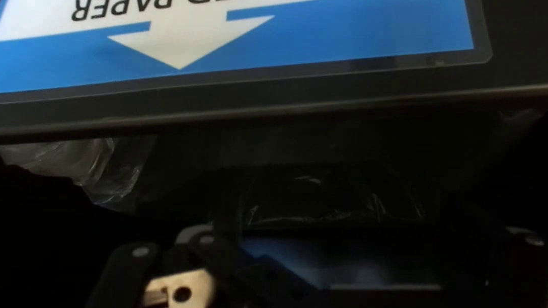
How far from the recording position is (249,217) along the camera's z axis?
58.0cm

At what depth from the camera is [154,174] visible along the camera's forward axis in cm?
43.7

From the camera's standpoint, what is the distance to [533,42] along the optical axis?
0.535 feet

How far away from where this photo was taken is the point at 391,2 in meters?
0.184

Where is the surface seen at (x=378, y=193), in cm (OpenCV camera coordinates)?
(15.3, 5.8, 54.4)

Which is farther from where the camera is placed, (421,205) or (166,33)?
(421,205)

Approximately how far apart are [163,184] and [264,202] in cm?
17.8

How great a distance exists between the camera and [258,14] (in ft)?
0.650

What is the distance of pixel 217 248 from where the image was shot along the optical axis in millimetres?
109

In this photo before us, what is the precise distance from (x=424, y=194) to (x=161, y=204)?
14.12 inches

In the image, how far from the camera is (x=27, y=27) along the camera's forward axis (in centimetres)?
23.4

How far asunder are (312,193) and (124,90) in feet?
1.345

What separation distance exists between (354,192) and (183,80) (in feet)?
1.350

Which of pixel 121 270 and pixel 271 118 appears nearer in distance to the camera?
pixel 121 270

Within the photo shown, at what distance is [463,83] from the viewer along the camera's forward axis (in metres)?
0.162

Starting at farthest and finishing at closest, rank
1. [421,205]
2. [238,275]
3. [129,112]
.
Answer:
[421,205]
[129,112]
[238,275]

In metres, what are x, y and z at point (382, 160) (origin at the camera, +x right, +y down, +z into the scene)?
(0.161, 0.010, 0.552)

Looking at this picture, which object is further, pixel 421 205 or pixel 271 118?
pixel 421 205

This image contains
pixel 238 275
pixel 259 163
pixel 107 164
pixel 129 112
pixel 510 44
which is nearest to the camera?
pixel 238 275

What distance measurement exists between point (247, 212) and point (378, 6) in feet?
1.442

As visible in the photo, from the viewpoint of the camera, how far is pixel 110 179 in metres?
0.383

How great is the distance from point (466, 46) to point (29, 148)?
308 mm

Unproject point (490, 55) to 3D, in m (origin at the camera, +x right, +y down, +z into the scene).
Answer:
(0.096, -0.043, 0.164)
